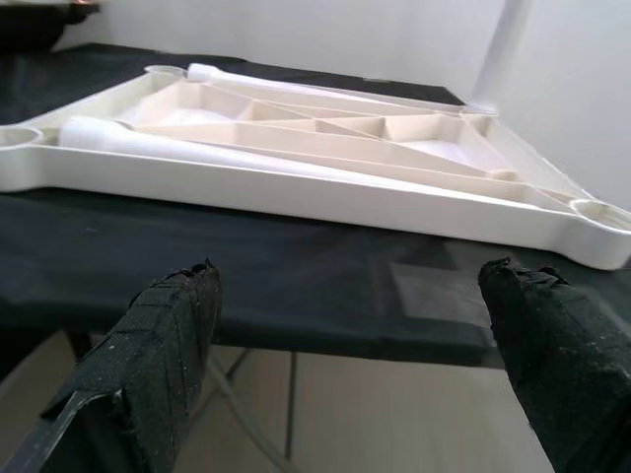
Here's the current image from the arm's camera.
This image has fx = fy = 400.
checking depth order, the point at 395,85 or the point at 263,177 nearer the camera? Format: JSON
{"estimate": "point at 263,177"}
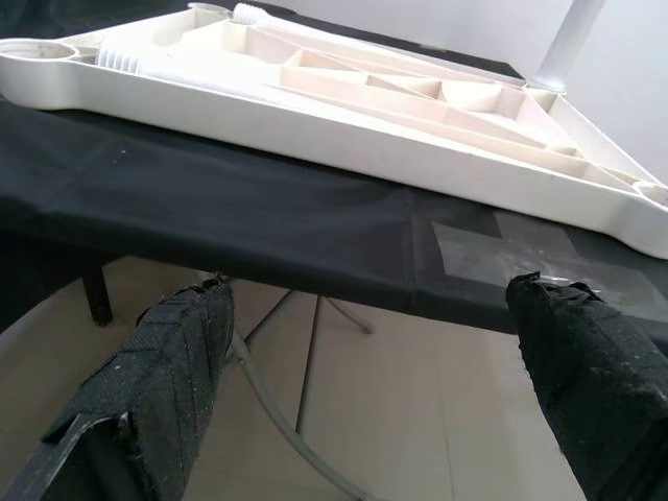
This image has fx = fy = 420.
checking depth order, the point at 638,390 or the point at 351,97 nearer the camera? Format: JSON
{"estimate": "point at 638,390"}
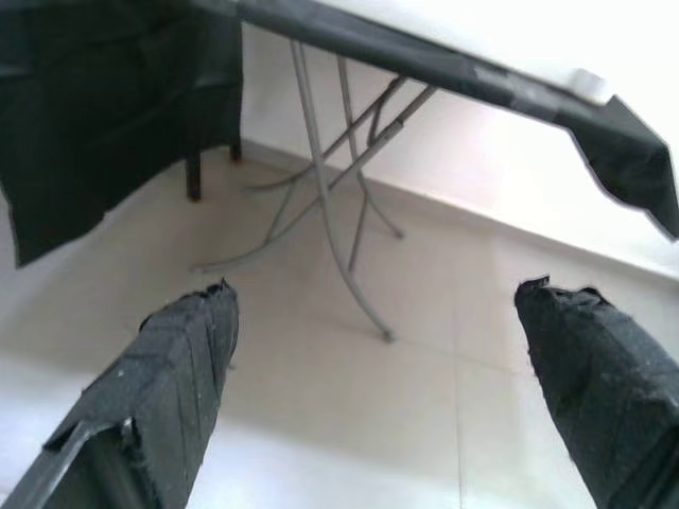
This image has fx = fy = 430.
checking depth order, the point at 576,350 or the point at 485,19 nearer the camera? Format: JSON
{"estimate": "point at 576,350"}
